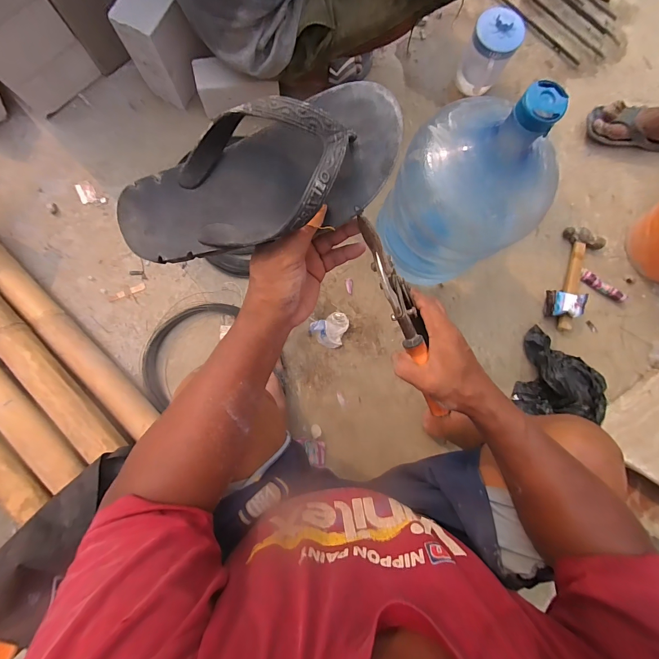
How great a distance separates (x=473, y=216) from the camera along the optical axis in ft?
1.91

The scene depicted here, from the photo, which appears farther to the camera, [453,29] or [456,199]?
[453,29]

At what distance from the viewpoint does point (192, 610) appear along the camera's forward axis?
7.77 inches

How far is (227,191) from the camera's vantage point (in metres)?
0.28

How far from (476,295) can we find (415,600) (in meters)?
0.80

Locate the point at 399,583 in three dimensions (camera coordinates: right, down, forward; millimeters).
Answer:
(57, 208, 263)

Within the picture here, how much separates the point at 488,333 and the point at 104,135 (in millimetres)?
1203

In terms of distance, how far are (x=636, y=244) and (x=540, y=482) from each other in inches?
37.37

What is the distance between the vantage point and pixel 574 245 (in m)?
0.92

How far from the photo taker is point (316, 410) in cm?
85.3

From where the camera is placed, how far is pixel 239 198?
27.8cm

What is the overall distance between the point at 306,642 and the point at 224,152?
349mm

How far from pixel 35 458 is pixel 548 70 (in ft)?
5.66

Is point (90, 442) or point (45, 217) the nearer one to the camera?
point (90, 442)

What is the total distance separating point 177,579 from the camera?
0.21 meters

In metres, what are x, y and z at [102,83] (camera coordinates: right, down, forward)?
(-0.640, -0.694, 0.908)

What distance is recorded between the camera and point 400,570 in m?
0.28

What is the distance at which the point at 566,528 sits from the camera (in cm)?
30.1

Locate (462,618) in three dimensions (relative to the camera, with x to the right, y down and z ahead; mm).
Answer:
(94, 204, 227)

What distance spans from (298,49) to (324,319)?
596mm

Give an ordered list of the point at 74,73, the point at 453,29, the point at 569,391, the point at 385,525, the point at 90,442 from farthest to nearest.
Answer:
the point at 453,29
the point at 74,73
the point at 569,391
the point at 90,442
the point at 385,525

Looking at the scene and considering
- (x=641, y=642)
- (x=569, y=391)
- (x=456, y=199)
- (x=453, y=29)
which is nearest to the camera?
(x=641, y=642)

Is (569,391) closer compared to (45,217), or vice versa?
(569,391)
